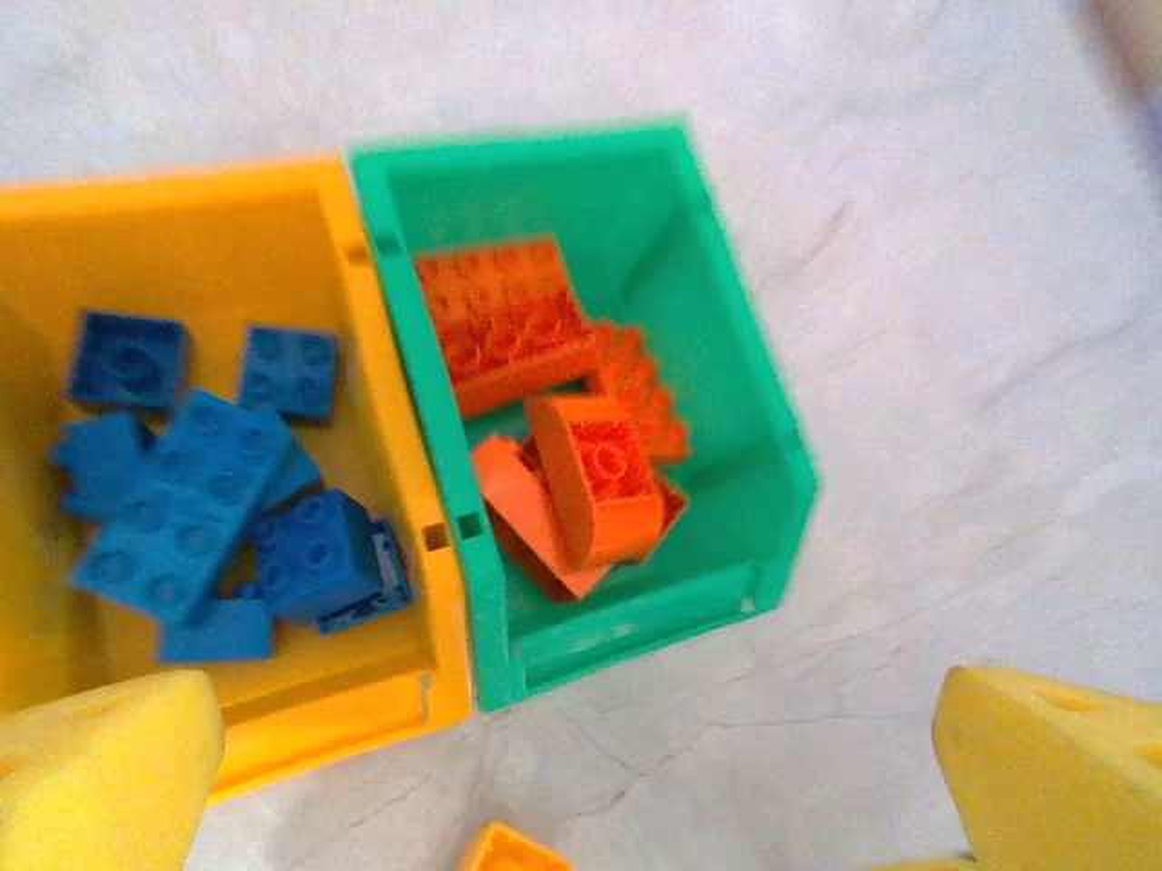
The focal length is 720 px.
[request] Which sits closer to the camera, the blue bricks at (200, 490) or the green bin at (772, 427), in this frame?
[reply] blue bricks
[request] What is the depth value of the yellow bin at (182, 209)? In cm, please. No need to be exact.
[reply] 20
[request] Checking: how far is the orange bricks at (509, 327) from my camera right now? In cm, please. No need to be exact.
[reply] 27
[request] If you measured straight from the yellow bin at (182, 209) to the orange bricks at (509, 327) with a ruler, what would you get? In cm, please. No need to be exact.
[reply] 11
